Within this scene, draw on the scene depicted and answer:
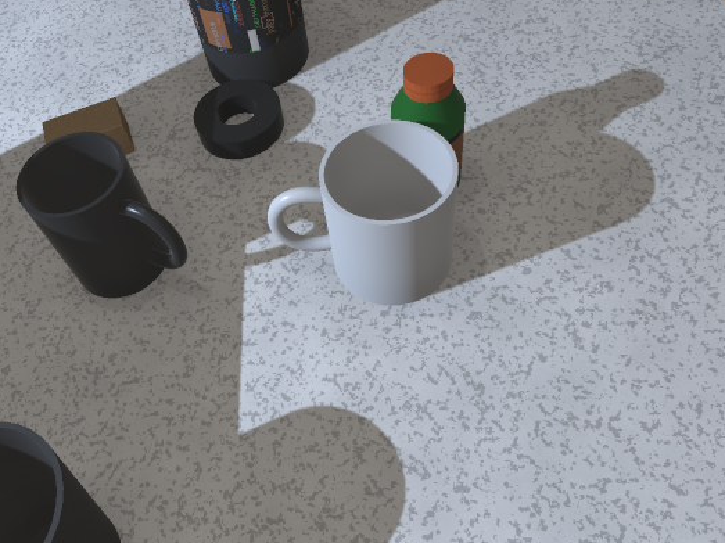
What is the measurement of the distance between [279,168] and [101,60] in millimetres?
227

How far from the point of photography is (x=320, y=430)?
16.03 inches

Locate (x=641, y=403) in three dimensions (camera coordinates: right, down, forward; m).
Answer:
(0.154, 0.074, 0.406)

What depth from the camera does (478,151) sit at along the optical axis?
51.7 centimetres

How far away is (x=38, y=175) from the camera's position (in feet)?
1.401

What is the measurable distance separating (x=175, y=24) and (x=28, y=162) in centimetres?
27.0

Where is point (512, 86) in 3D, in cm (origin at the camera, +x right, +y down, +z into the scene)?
(11.4, -14.2, 55.0)

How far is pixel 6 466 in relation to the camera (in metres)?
0.333

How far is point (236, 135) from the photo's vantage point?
1.702 feet

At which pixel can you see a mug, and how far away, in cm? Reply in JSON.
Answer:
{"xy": [103, 226], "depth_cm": 40.9}

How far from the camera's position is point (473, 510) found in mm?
378

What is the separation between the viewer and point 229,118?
55.6 centimetres

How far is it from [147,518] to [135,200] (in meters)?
0.192

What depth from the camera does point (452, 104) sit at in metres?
0.434
